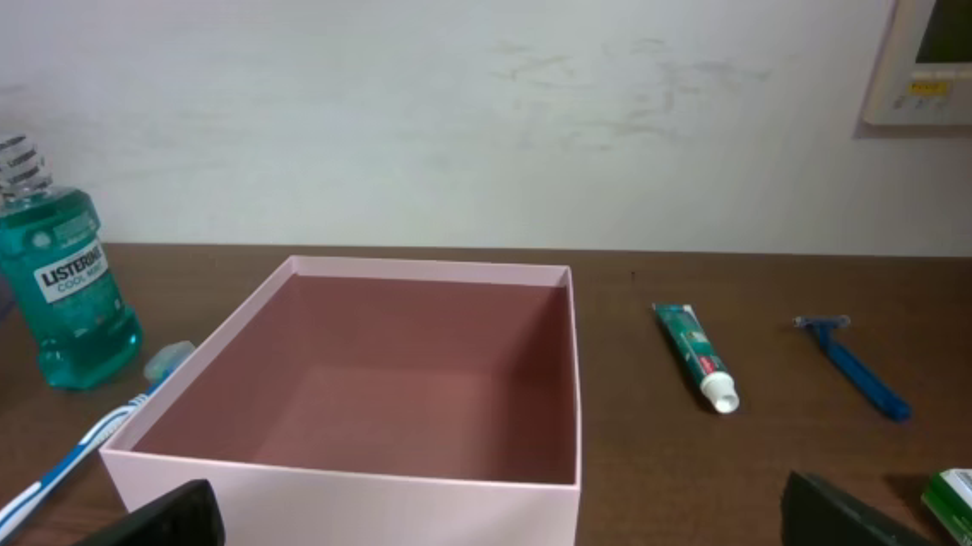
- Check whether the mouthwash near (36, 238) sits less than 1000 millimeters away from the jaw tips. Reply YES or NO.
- YES
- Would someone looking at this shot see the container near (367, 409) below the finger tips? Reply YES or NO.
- NO.
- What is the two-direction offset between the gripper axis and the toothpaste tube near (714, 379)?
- Move the gripper 155 millimeters to the right and 132 millimeters down.
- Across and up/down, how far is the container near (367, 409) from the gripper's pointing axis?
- The sideways and vertical offset from the gripper's axis to the container near (367, 409) is 84 millimeters to the left and 154 millimeters down.
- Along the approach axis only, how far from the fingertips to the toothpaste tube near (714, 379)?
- The toothpaste tube near (714, 379) is 254 millimeters ahead.
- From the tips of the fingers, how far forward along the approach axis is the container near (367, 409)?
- About 248 millimeters, forward only.
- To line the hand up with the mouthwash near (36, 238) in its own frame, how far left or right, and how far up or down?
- In the gripper's frame, pointing the fingers straight at the mouthwash near (36, 238) calls for a shift of 296 millimeters to the left and 38 millimeters down.
